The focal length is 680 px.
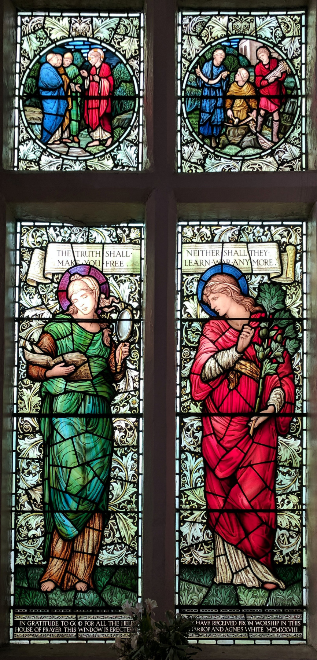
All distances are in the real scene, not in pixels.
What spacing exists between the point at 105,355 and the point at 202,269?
0.66m

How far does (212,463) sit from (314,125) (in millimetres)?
1776

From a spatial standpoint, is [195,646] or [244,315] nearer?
[195,646]

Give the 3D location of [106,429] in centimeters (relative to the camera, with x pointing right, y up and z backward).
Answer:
(-26, -50, -342)

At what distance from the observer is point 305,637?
3.28 metres

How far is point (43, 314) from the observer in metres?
3.51

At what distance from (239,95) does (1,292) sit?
1.61 m

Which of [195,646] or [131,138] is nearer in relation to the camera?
[195,646]

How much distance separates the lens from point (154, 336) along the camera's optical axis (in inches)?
129

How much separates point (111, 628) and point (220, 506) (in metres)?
0.78

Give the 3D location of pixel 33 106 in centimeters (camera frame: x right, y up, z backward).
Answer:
(-66, 118, -361)

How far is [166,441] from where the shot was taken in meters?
3.23

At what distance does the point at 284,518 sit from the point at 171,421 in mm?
761

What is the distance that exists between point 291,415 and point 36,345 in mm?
1339

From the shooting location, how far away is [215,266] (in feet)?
11.5

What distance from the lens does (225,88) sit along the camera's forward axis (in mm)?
3596

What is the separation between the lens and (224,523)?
3.36m

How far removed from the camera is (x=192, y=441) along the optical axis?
11.2 feet

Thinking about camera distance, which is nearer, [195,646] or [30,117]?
[195,646]

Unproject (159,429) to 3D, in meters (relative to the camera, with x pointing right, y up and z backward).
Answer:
(0.00, -0.47, -3.22)

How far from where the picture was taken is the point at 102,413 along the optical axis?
3.43 m
